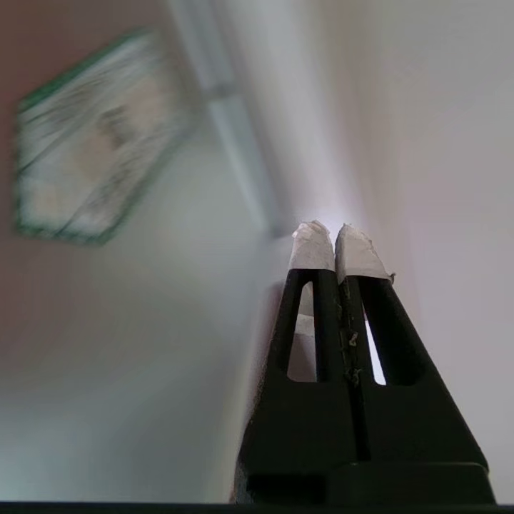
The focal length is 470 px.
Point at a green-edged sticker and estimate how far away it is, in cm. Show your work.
Location: (95, 135)
Opposite edges: (55, 79), (134, 204)
Size in pixels = sqrt((134 - 55)^2 + (204 - 79)^2) = 148 px
True size ≈ 14.4 cm
Distance from the camera = focal length * true size / size in pixels = 470 * 14.4 / 148 = 45.7 cm
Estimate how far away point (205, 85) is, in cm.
57.7
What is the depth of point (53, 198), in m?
0.44
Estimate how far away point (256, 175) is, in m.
0.68
